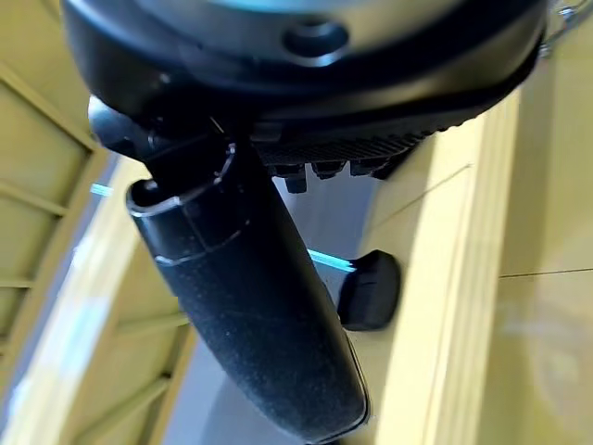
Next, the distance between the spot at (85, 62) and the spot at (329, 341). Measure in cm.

About 7.9 cm.

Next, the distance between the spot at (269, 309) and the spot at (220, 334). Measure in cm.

About 1.4 cm.

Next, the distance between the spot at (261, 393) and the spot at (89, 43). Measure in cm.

About 8.4 cm.

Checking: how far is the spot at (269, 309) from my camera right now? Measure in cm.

About 6.6 cm.

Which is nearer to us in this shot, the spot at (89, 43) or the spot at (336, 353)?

The spot at (89, 43).

